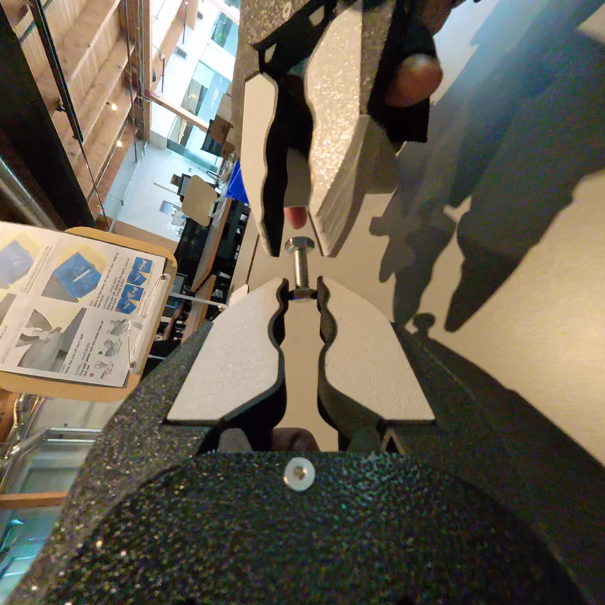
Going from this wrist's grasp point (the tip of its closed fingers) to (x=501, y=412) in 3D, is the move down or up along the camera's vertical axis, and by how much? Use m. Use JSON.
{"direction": "down", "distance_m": 0.059}

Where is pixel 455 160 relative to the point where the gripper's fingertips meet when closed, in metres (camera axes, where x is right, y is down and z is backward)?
(0.107, -0.089, -0.033)

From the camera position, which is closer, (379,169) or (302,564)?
(302,564)

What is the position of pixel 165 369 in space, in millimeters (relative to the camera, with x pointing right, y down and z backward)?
(-41, 20, -76)

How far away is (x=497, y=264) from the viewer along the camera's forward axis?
0.134m

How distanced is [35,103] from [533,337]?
3775mm

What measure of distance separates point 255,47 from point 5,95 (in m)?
3.767

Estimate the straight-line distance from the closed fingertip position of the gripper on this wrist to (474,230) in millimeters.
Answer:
108

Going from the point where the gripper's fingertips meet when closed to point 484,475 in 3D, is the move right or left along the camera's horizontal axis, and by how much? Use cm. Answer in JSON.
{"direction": "right", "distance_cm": 3.9}

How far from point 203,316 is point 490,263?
1736 millimetres

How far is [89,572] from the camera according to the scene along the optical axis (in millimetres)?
38

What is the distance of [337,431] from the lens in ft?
0.650

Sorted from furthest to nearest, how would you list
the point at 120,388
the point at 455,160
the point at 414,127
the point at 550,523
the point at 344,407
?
the point at 120,388, the point at 455,160, the point at 414,127, the point at 550,523, the point at 344,407

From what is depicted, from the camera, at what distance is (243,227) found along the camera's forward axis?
2.555 m

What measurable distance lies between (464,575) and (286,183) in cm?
15.0

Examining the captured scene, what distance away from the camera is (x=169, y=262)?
1.908ft

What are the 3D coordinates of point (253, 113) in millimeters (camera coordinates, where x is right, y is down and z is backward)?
(-26, -98, -132)

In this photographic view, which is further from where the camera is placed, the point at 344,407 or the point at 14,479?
the point at 14,479

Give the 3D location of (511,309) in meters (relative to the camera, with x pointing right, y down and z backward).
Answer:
(0.101, 0.003, -0.123)

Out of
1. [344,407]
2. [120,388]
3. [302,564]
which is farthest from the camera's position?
[120,388]

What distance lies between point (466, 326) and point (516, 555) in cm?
11.5

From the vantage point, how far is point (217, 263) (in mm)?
1915

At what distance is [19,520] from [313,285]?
7941 mm

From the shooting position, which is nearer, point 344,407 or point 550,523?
point 344,407

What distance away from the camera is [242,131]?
0.456 feet

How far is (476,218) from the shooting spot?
0.151m

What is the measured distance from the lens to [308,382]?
0.252 metres
